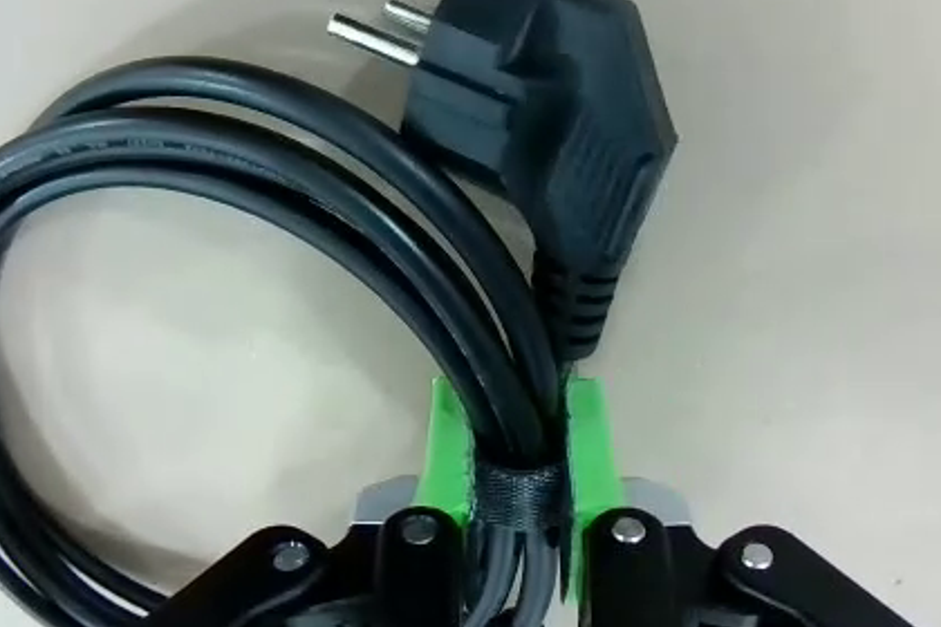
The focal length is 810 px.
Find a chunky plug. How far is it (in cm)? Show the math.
Pixel: (536, 92)
Edge pixels: (471, 178), (648, 53)
Apparent span = sqrt((648 - 471)^2 + (178 - 53)^2) = 217 px
Real span ≈ 3.5 cm
Distance from the camera = focal length * real span / apparent span = 810 * 3.5 / 217 = 13.1 cm
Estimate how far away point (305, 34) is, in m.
0.140
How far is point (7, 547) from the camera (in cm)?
16.7
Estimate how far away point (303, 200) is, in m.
0.132
